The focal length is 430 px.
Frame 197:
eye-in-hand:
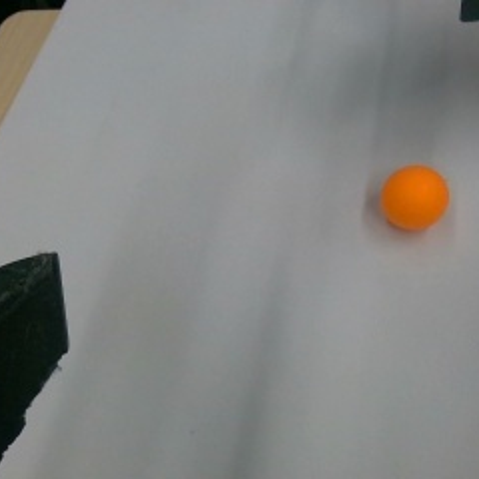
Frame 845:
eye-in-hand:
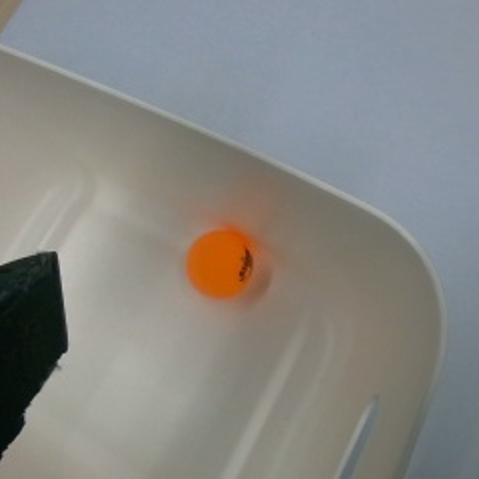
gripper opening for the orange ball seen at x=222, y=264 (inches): 1.6
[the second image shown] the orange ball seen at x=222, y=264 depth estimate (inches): 9.9
